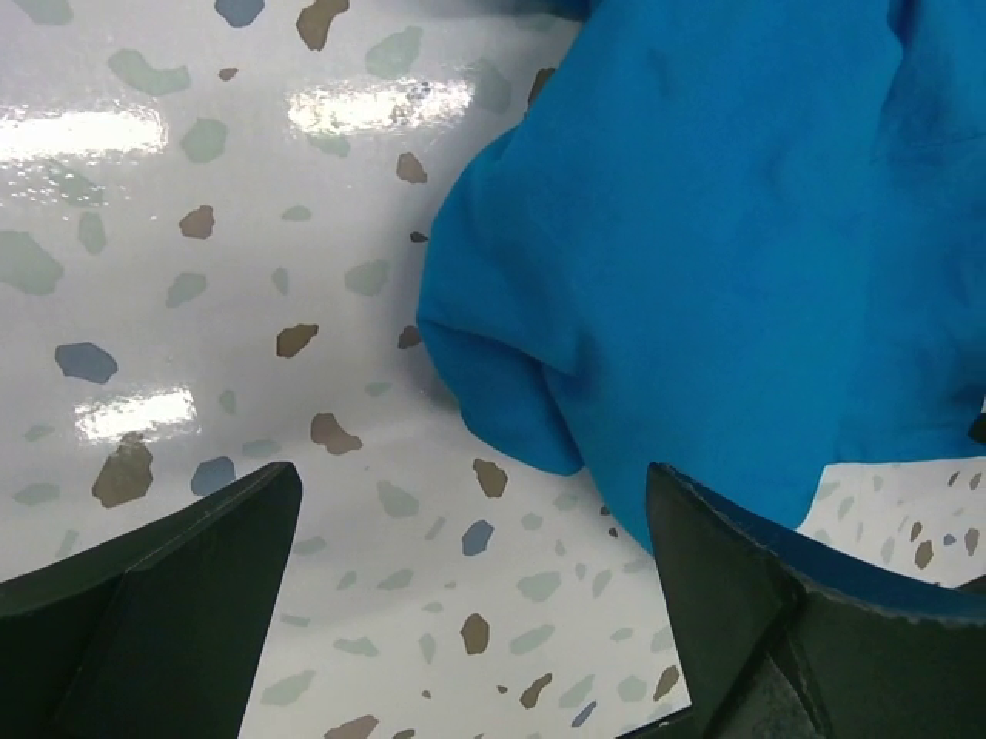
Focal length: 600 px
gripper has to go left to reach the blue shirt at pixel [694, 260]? no
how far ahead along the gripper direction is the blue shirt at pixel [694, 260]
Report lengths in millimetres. About 63 millimetres, forward only.
